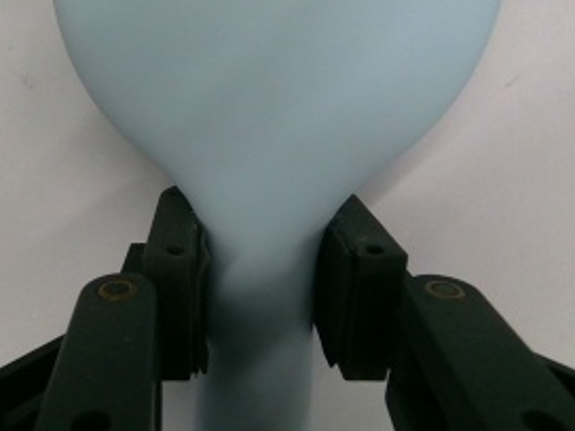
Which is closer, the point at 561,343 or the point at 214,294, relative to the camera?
the point at 214,294

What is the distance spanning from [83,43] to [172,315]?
0.142 feet

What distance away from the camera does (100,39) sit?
0.203ft

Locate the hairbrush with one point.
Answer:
(273, 117)

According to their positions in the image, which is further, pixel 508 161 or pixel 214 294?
pixel 508 161

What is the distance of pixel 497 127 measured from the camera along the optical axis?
0.115 meters

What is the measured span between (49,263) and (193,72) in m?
0.066

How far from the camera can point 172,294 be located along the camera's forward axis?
7.1 cm

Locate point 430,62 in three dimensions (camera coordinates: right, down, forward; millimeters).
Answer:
(21, -23, 72)

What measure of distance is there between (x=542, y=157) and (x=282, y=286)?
0.075 meters

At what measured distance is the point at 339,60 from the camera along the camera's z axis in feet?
0.226

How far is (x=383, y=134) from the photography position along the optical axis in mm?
76

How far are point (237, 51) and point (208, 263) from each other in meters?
0.036

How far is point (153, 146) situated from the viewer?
0.231 ft

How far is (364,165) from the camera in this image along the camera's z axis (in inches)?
3.09

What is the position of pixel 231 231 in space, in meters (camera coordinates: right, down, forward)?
(-0.010, 0.003, 0.078)

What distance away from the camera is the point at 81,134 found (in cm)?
10.1

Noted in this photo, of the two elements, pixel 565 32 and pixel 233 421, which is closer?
pixel 233 421
